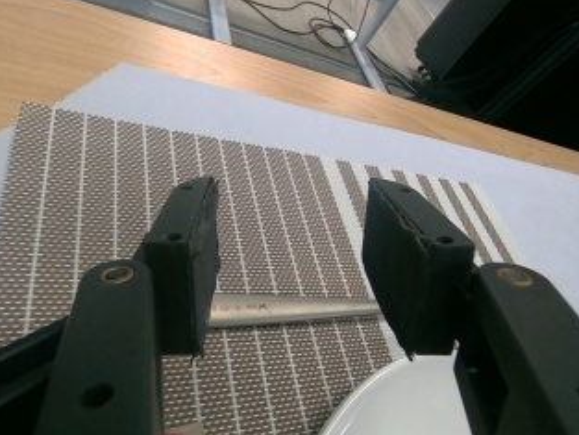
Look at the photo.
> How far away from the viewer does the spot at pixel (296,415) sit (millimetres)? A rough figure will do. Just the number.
142
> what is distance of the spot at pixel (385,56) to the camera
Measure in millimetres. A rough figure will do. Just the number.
2175
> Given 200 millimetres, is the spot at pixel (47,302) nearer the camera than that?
yes
